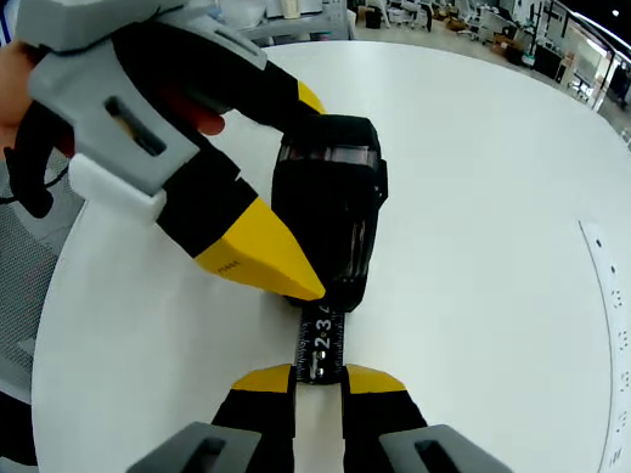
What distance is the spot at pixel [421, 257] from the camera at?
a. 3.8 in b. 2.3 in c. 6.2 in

c

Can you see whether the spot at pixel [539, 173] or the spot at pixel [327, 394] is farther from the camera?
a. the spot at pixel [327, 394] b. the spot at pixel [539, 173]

b

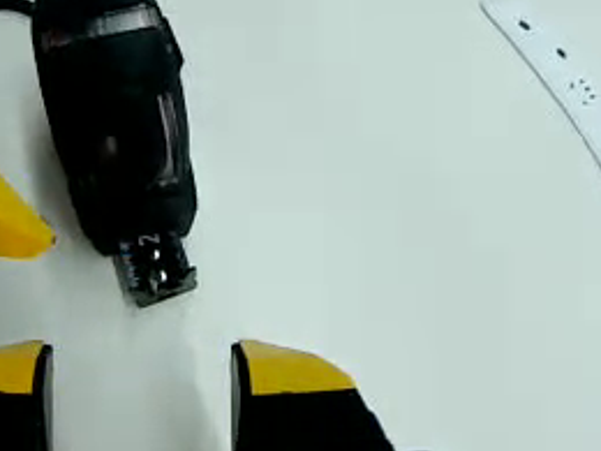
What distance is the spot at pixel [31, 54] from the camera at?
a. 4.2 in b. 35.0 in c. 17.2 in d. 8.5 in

d

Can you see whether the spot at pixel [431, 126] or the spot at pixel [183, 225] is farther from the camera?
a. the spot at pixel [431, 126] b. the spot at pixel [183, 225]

a

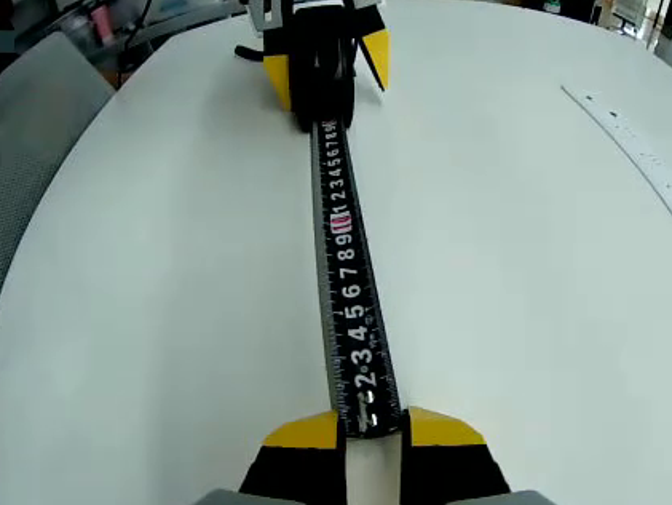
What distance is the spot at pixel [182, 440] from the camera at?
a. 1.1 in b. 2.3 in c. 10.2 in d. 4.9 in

d

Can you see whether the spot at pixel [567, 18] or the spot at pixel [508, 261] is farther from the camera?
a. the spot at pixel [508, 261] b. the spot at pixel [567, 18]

b

